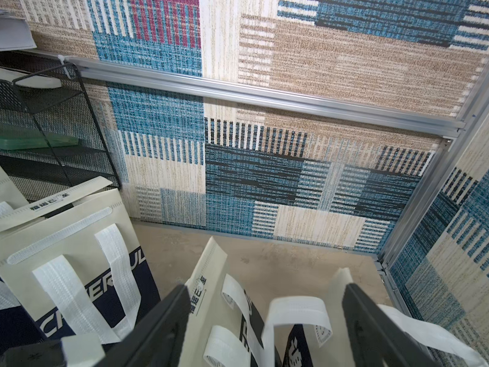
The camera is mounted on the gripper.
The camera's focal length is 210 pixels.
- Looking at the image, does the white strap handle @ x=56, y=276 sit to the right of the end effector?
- No.
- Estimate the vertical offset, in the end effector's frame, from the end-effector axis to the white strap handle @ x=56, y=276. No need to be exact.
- It's 9 cm down in the gripper's frame.
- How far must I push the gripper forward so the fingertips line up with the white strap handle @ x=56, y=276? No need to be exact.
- It's 9 cm.
